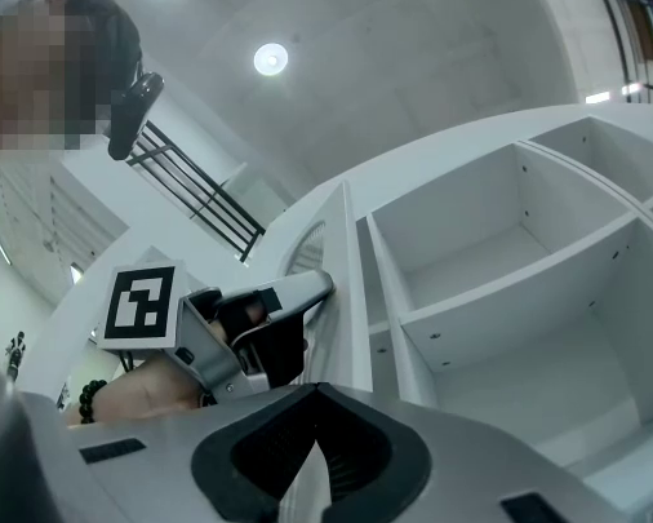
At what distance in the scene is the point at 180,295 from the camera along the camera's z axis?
10.3 cm

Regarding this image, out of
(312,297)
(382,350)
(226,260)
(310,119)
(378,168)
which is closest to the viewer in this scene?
(312,297)

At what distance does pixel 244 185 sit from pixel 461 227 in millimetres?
3923

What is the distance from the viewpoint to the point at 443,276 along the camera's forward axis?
508 millimetres

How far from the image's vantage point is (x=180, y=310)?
9.8cm

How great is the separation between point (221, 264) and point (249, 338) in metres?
1.678

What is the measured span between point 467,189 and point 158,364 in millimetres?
601

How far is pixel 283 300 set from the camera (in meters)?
0.145

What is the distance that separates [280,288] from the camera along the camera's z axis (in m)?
0.149

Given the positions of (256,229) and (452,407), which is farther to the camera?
(256,229)

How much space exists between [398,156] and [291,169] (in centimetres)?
327.8

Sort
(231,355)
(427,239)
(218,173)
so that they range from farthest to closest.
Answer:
(218,173) → (427,239) → (231,355)

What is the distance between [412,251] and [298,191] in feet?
12.169

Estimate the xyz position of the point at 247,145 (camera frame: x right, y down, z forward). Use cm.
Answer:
(-132.8, -204.6, 304.5)

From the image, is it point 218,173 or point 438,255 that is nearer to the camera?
point 438,255

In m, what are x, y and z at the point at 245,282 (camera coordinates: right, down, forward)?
(-0.685, 0.165, 1.570)

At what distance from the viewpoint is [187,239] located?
1.394m

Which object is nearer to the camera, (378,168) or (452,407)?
(452,407)

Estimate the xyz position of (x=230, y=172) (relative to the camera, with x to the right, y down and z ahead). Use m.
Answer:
(-1.583, -1.540, 2.992)

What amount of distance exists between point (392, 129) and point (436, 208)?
4525mm

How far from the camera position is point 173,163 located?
174.8 cm

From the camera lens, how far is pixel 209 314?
0.384 ft

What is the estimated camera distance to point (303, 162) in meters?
4.386
